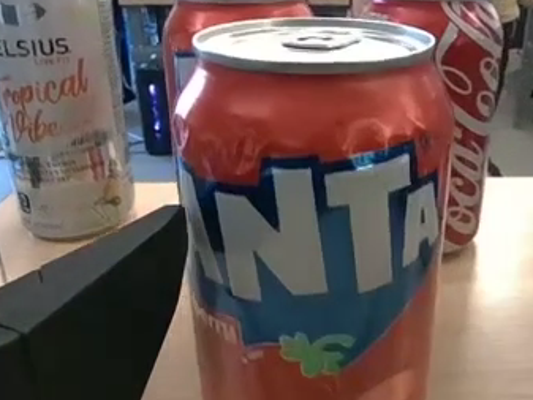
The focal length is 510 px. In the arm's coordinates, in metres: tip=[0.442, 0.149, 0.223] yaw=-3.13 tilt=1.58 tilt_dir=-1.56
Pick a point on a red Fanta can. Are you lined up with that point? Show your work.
Red Fanta can: at (313, 119)
Going straight down, the gripper lands at: (384, 231)
Gap right in the image ≈ -0.016 m
Gap up in the image ≈ -0.009 m, after correcting for the viewing angle (in raw pixels, the point is above the landing spot)
Image right, in the arm's axes = (cos(yaw), sin(yaw)) = (cos(-3.13), sin(-3.13)) = (-1.000, -0.012)
Image up, in the arm's axes = (-sin(yaw), cos(yaw)) = (0.012, -1.000)
Move = gap right × image right + gap up × image up = -0.016 × (-1.000, -0.012) + (-0.009) × (0.012, -1.000) = (0.016, 0.009) m
Target = tip + move = (0.442, 0.149) + (0.016, 0.009) = (0.458, 0.158) m
Length of the move = √(0.016² + 0.009²) = 0.018 m
Lined up (within 0.02 m)? 0.018 < 0.02, so yes
